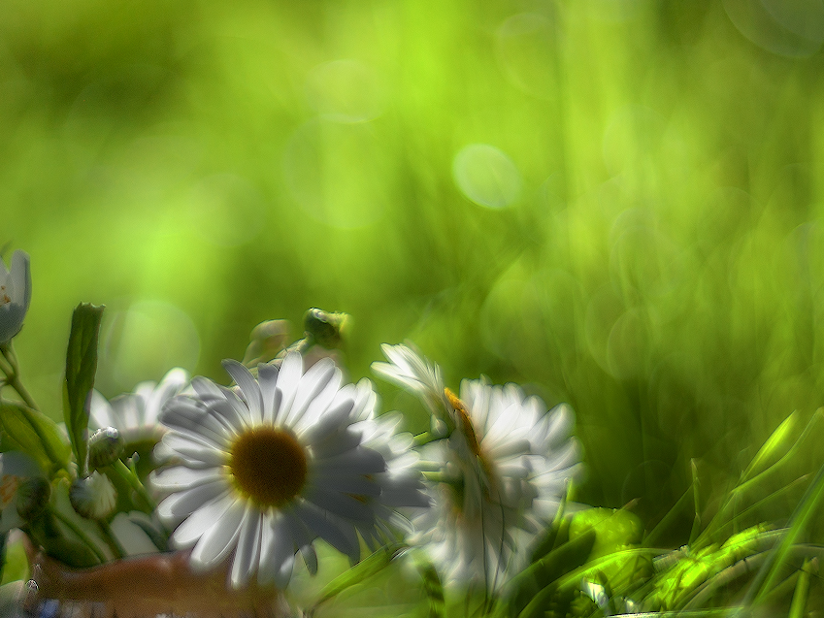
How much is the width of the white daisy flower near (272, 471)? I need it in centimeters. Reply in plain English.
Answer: To grasp the white daisy flower near (272, 471), the gripper must open about 4.6 cm.
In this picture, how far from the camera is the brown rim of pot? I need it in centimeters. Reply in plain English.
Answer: Along the camera's viewing axis, the brown rim of pot is 23.8 cm out.
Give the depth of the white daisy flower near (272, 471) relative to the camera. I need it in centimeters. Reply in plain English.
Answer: The camera depth at the white daisy flower near (272, 471) is 22.8 cm.
